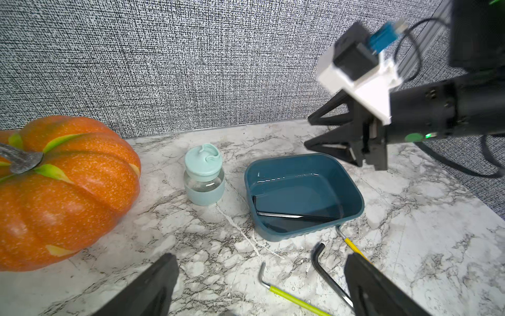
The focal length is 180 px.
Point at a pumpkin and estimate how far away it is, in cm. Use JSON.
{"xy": [65, 202], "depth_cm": 21.7}
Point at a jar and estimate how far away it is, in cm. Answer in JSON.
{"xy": [204, 173], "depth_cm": 30.1}
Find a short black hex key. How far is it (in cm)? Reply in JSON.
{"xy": [319, 247], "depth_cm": 35.0}
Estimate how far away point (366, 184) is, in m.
0.480
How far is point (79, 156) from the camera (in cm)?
24.2
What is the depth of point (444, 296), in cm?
34.0
